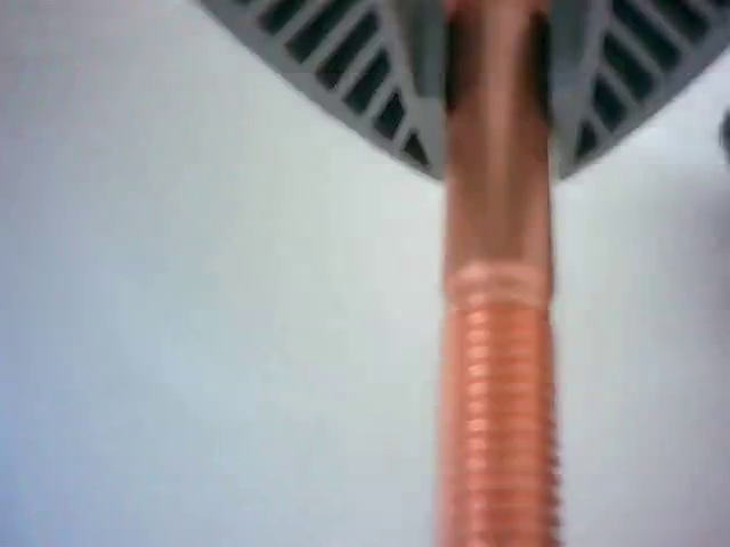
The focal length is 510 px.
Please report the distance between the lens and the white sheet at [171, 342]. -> Roughly 0.164 m
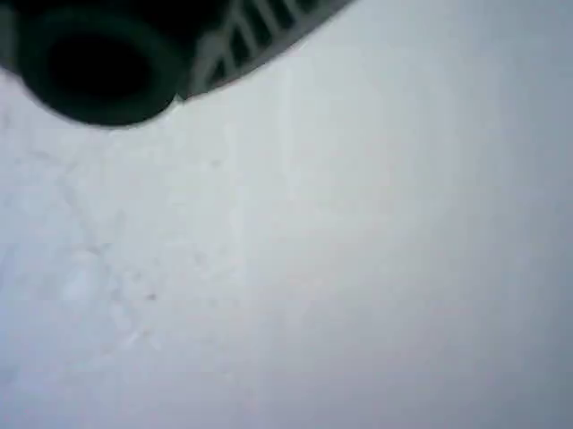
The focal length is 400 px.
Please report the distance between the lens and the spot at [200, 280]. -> Roughly 0.271 m
